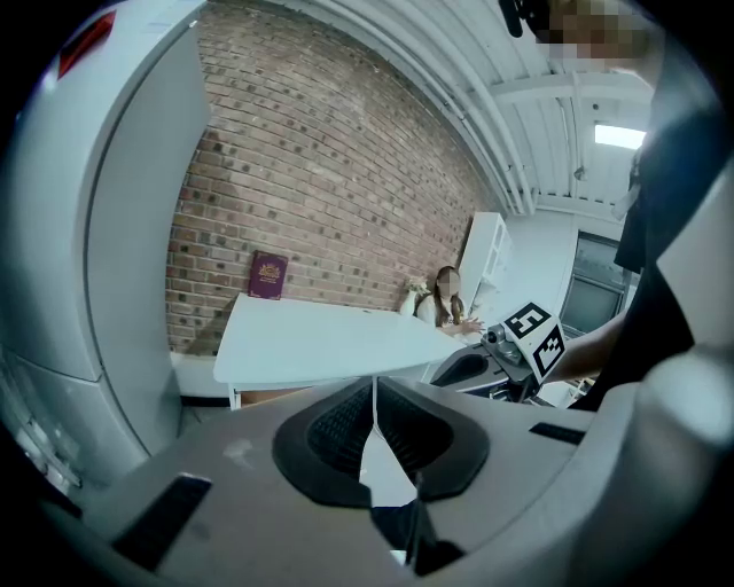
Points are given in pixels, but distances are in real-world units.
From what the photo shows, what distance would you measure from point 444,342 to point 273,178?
1292 mm

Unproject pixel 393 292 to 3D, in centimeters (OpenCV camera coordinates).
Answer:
(17.4, -0.9, 131.9)

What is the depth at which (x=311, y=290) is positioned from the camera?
95.2 cm

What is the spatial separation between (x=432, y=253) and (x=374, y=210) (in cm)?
69.2

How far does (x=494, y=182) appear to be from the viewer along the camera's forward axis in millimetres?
1707

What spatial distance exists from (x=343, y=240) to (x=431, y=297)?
33.64 inches

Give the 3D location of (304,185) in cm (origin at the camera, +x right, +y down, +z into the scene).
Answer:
(-33.2, -54.4, 75.1)

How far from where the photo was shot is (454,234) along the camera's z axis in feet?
5.06

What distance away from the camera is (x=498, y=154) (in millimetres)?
1206

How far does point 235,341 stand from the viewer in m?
0.41

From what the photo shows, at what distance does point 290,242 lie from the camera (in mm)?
810

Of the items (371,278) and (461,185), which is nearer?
(371,278)

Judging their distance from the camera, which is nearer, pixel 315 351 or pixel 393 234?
pixel 315 351

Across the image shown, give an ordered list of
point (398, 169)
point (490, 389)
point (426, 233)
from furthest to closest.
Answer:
point (426, 233) → point (398, 169) → point (490, 389)

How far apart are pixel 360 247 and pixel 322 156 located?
55.0 cm

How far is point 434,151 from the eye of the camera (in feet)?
3.65

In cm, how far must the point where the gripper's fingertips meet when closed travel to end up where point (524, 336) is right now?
19.3

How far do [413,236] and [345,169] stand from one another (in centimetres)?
67.5

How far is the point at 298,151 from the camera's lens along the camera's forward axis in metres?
0.67

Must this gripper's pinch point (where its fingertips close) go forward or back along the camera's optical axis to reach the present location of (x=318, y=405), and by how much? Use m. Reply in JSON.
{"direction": "back", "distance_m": 0.045}

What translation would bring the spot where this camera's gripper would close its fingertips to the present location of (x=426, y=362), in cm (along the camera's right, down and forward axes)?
(22.6, 24.1, 58.7)

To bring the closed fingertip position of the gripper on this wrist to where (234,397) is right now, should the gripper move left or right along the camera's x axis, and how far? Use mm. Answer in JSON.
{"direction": "left", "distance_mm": 375}

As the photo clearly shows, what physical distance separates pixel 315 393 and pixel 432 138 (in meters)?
1.71

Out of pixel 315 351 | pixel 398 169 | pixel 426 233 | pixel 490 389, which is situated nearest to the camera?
pixel 490 389

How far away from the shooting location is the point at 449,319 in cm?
135.4

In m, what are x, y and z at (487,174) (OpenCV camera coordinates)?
(1.417, -1.454, 1.629)

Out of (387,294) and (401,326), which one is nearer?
(401,326)
